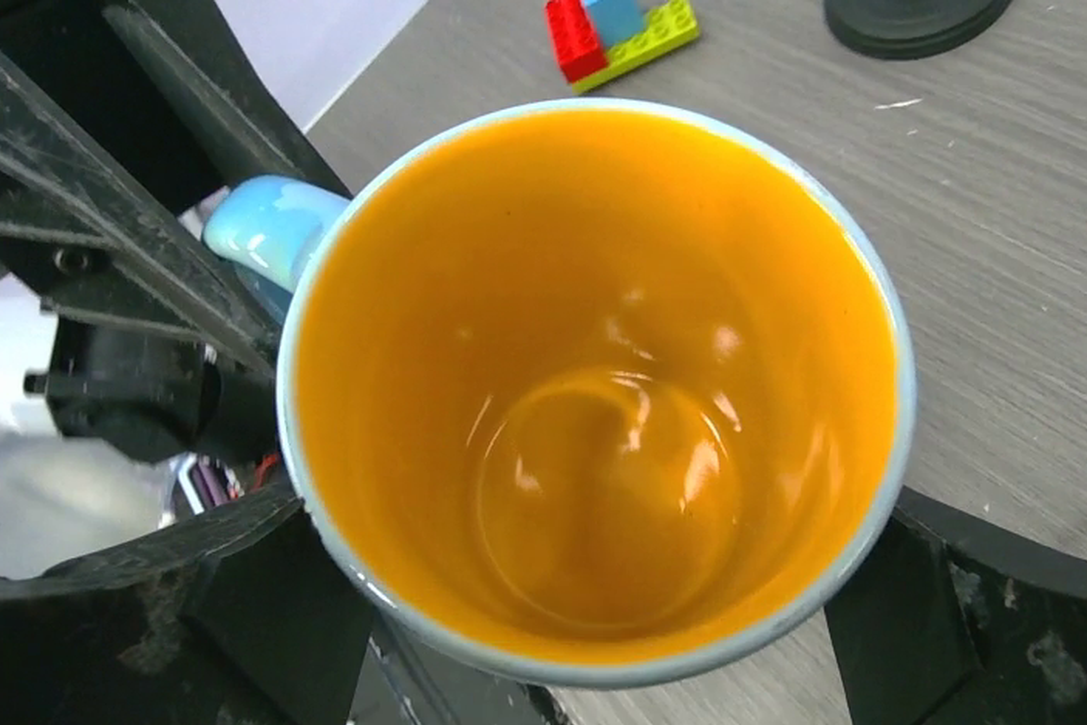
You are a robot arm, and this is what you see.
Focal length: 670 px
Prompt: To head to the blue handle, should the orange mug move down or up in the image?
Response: up

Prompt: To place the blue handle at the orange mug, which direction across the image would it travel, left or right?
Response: right

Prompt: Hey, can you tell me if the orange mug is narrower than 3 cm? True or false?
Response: false

